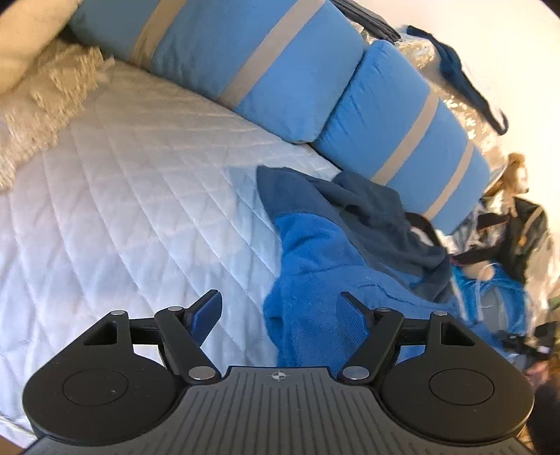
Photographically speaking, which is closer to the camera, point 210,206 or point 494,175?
point 210,206

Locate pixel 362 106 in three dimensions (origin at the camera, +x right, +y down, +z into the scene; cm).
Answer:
(18.3, -28.4, 50.2)

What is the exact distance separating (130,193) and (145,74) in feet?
0.989

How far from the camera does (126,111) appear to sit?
0.309m

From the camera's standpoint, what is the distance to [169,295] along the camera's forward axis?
0.715 ft

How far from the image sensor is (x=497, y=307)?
63.4 centimetres

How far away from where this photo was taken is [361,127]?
0.527m

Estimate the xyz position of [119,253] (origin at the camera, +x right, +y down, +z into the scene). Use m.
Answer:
(-0.147, 0.016, 0.207)

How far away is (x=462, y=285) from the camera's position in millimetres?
691

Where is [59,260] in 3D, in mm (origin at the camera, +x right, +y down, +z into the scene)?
(-188, 21, 162)

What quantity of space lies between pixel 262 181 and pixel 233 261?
116mm

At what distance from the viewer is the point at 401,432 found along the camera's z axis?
38 millimetres

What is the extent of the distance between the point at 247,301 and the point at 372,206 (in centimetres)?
28.3

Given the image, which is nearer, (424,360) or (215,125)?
(424,360)

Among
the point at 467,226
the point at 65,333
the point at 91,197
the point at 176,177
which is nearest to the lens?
the point at 65,333

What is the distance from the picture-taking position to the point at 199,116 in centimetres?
40.8

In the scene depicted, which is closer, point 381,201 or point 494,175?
point 381,201

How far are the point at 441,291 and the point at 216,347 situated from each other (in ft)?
1.525

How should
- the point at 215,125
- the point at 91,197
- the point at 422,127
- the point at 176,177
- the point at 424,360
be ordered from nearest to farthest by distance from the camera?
the point at 424,360 < the point at 91,197 < the point at 176,177 < the point at 215,125 < the point at 422,127

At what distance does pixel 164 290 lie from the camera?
0.717 feet

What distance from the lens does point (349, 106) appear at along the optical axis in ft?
1.654

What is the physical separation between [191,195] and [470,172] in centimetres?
77.6

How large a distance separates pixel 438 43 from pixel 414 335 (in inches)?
33.96
